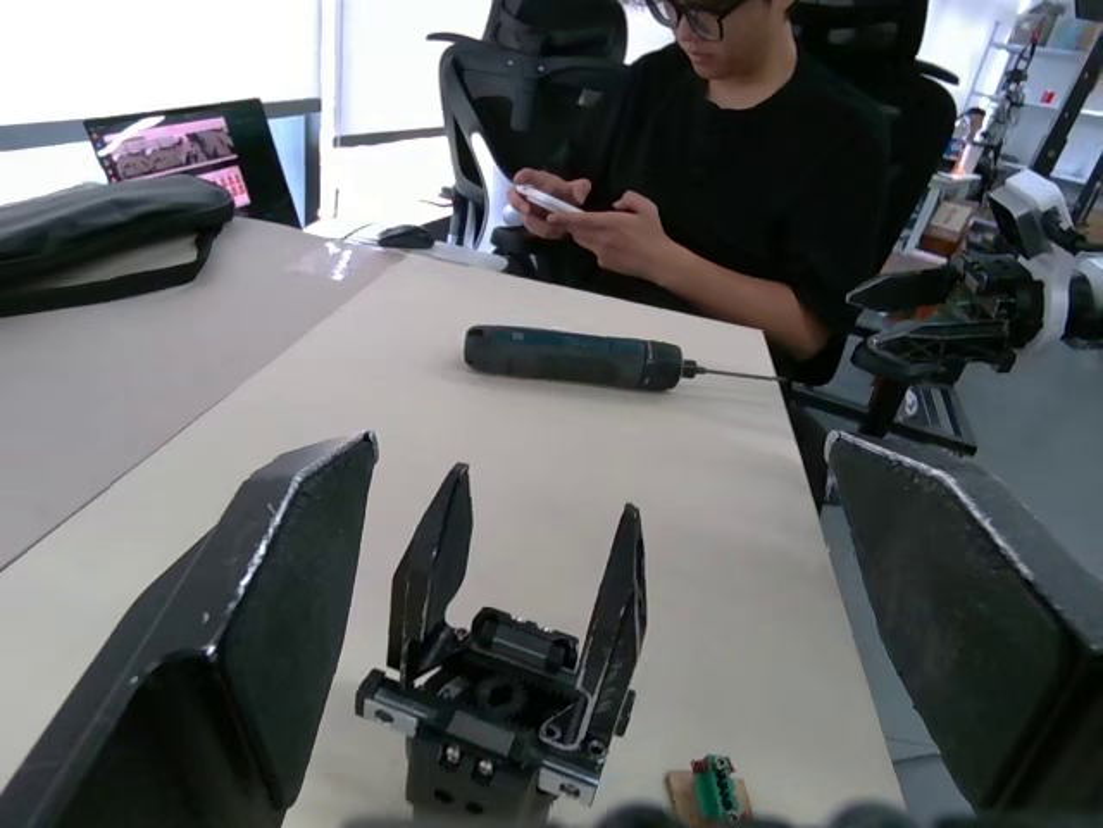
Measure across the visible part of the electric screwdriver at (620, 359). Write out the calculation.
Real size ~ 3.7 cm
Edge pixels: (618, 387), (622, 339)
Apparent size = sqrt((622 - 618)**2 + (387 - 339)**2) = 48 px
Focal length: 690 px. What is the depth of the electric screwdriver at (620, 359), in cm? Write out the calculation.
Depth = focal length * real size / apparent size = 690 * 3.7 / 48 = 53.2 cm
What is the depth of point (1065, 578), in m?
0.06
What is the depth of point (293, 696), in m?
0.07
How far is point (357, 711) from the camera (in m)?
0.21
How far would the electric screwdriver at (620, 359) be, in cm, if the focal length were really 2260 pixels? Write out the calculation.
Depth = focal length * real size / apparent size = 2260 * 3.7 / 48 = 174.2 cm
